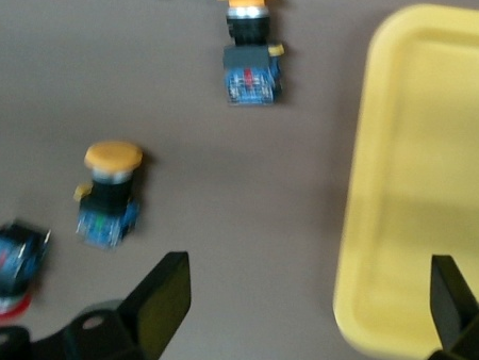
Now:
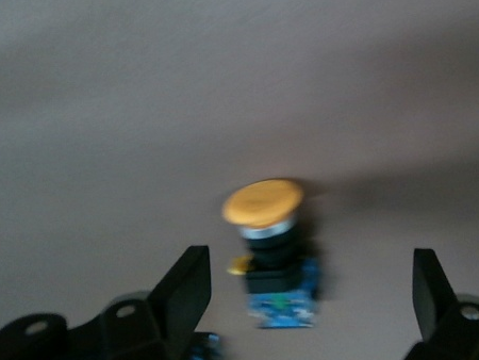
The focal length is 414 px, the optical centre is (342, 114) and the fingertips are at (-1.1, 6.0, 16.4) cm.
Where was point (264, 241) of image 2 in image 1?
[102, 179]
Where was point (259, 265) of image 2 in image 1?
[95, 192]
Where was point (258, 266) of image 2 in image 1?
[94, 193]
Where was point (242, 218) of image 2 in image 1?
[93, 160]
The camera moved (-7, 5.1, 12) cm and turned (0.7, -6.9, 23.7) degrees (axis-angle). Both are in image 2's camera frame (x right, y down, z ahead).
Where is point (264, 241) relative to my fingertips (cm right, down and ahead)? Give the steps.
Same point in image 1: (102, 179)
Lens distortion: too large to triangulate
Depth by eye ~ 20.8 cm
Right of the camera = (x - centre x) * depth / focal length = (264 - 342) * 20.8 / 414 = -3.9 cm
Down from the camera = (y - centre y) * depth / focal length = (241 - 114) * 20.8 / 414 = 6.4 cm
From the fingertips = (right, down, depth) - fingertips = (-3.9, 6.4, 20.8) - (-1.1, 6.0, 16.4) = (-2.8, 0.4, 4.4) cm
Between the fingers? no
